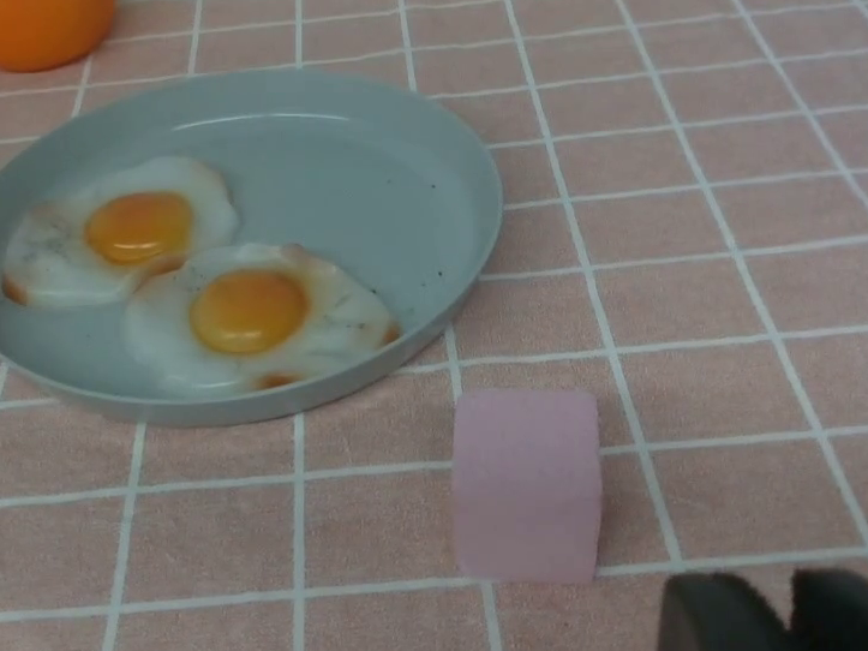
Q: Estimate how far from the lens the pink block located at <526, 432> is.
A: Close to 26.7 cm.
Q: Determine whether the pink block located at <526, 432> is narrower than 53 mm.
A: yes
